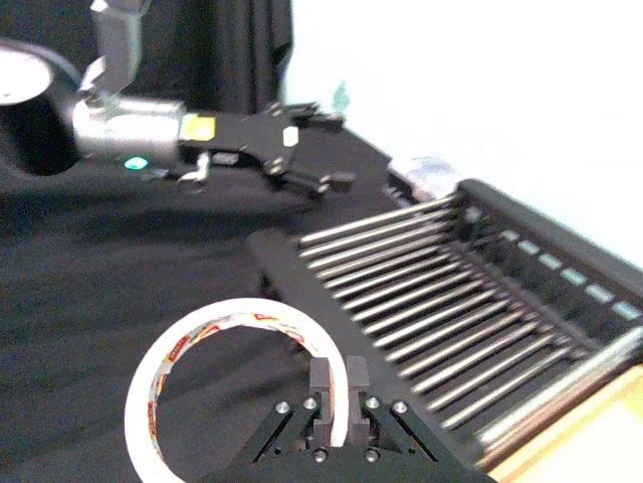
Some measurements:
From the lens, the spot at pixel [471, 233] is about 17.0 inches away.
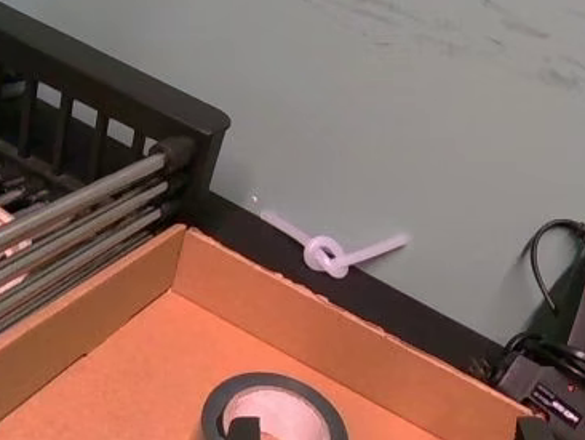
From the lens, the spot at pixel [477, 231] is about 14.5 inches away.
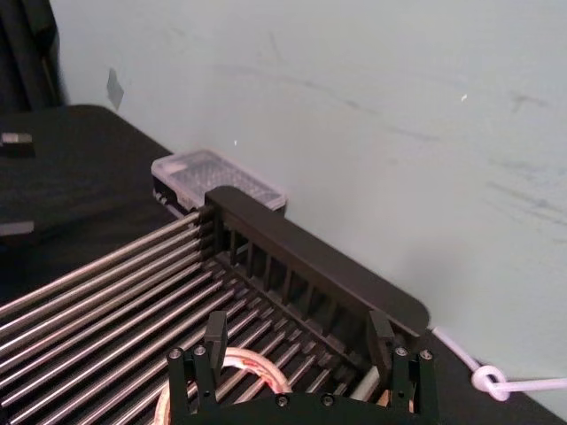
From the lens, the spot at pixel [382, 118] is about 11.8 inches away.
